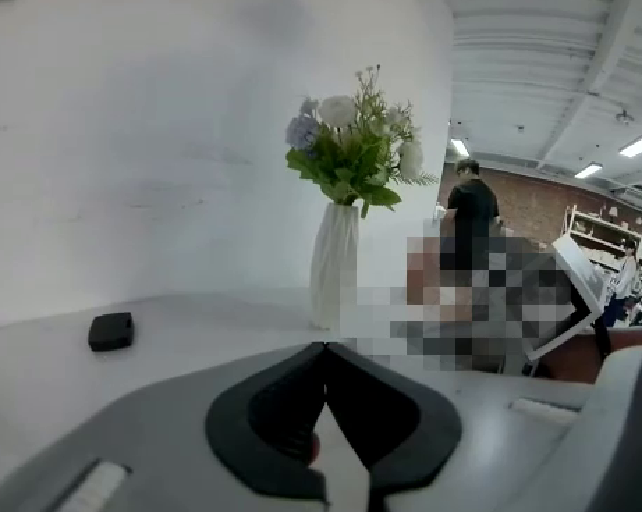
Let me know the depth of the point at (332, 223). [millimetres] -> Estimated at 294 mm.
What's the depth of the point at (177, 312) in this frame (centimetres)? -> Around 32.4 cm.
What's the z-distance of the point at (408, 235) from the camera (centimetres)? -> It's about 116.0 cm away.
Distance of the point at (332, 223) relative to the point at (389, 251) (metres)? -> About 0.801 m apart.
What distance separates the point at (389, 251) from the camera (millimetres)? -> The camera is 1025 mm from the point at (389, 251).
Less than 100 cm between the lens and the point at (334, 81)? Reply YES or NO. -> YES
